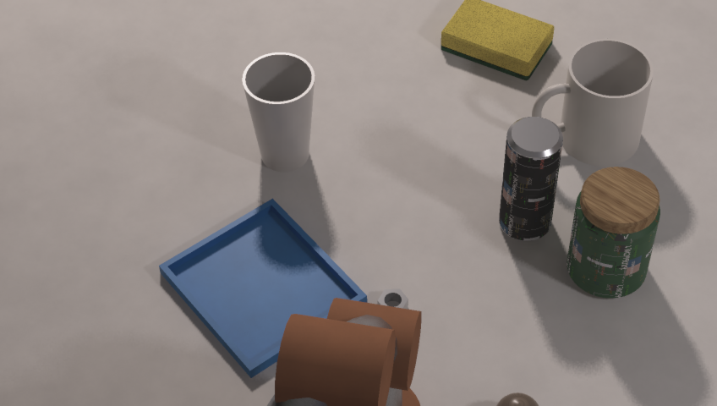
nearer item, the tray at pixel x=257, y=282 vs point x=244, y=35	the tray at pixel x=257, y=282
point x=244, y=35 / the tray at pixel x=257, y=282 distance	0.36 m
camera-to-sponge at pixel x=497, y=38 distance	1.57 m
the jar at pixel x=613, y=232 camera range	1.30 m
true distance the jar at pixel x=613, y=232 to the mug at pixel x=599, y=116	0.17 m
measured depth of the mug at pixel x=599, y=116	1.43 m
depth reading for point x=162, y=16	1.64 m
